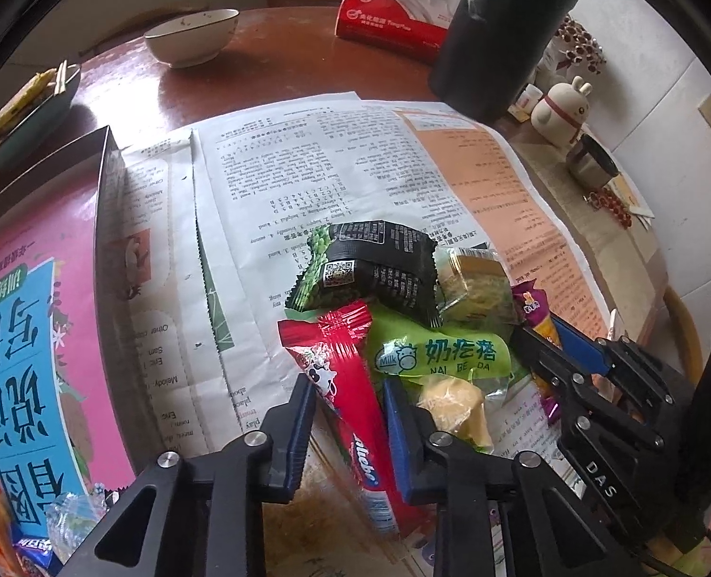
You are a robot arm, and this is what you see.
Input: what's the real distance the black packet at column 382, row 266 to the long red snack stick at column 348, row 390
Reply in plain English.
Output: approx 2 inches
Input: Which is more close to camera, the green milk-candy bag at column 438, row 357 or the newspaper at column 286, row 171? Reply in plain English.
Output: The closer one is the green milk-candy bag.
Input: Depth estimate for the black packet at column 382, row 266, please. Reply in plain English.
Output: Somewhere near 5 inches.
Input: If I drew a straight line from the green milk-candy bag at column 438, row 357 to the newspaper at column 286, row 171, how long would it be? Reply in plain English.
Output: Approximately 6 inches.
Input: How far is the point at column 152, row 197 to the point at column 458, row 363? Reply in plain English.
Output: 8 inches
